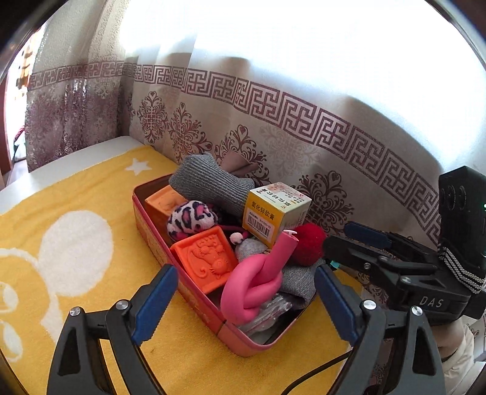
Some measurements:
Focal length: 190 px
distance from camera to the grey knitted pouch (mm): 186
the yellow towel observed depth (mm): 260
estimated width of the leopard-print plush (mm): 32
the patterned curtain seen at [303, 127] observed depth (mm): 203
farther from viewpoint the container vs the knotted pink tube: container
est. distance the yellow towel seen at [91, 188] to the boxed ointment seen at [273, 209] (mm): 333
